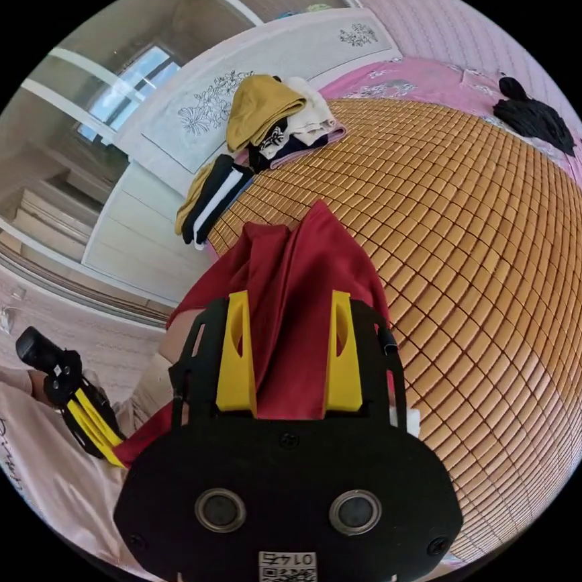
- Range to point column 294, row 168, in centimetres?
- ~51.9 cm
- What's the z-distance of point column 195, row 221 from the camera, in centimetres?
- ~63.2 cm
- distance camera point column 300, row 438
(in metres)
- ~0.044 m
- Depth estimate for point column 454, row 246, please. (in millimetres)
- ~236 mm
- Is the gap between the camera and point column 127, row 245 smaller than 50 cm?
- nope
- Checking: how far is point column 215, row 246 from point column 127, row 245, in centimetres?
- ~81.6 cm
